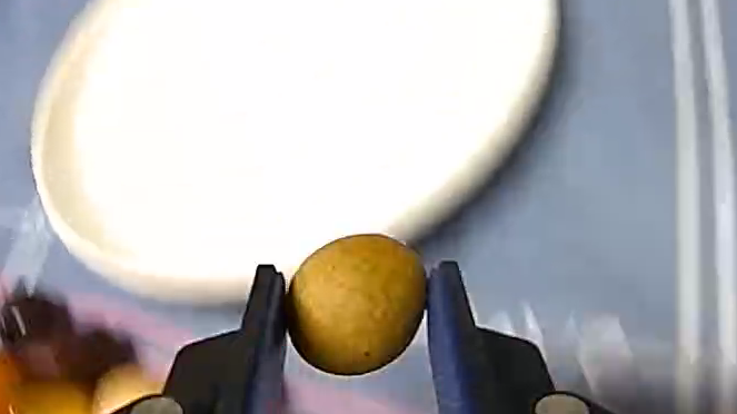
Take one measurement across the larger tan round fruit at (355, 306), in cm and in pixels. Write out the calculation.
Actual size ≈ 2.5 cm
Edge pixels: (355, 235), (355, 374)
Apparent size = 374 - 235 = 139 px
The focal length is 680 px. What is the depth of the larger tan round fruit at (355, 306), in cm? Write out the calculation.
Distance = focal length × actual size / apparent size = 680 × 2.5 / 139 = 12.2 cm
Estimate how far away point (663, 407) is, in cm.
17.9
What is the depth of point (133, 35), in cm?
37.1
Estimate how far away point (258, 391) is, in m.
0.08
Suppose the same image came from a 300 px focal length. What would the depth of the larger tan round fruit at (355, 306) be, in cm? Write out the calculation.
Distance = focal length × actual size / apparent size = 300 × 2.5 / 139 = 5.4 cm
